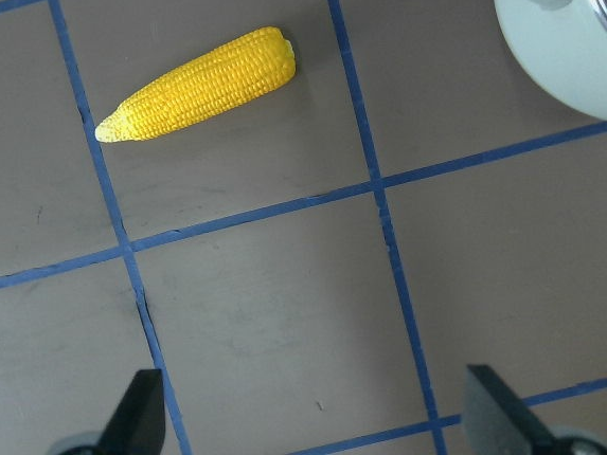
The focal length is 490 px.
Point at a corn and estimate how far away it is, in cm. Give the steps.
Position in the image: (254, 64)
Endpoints: (95, 136), (290, 48)
Apparent size = √((290 - 95)² + (136 - 48)²) = 214 px
Physical size ≈ 18.2 cm
Distance = focal length × physical size / apparent size = 490 × 18.2 / 214 = 41.7 cm
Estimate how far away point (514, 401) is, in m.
0.122
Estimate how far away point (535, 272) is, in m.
0.447
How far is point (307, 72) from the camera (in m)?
0.434
